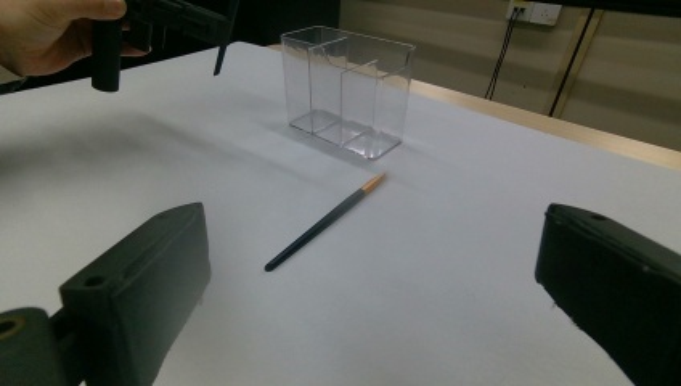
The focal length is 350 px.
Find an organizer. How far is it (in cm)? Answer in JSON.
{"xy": [331, 89], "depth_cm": 33.5}
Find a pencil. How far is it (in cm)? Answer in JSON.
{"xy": [355, 197], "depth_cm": 29.5}
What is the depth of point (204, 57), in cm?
61.8
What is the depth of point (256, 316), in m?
0.210
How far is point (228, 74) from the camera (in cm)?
54.3
